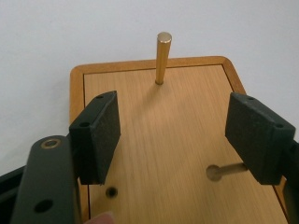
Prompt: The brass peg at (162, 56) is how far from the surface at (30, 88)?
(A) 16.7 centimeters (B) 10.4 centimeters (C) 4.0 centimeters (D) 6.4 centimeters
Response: B

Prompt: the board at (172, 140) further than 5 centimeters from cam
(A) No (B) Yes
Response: B

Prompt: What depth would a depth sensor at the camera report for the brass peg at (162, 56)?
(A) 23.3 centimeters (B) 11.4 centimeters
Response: B

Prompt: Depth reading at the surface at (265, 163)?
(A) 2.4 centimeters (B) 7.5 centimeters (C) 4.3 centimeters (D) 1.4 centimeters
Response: B

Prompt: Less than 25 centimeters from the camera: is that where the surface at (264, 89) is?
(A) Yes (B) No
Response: A

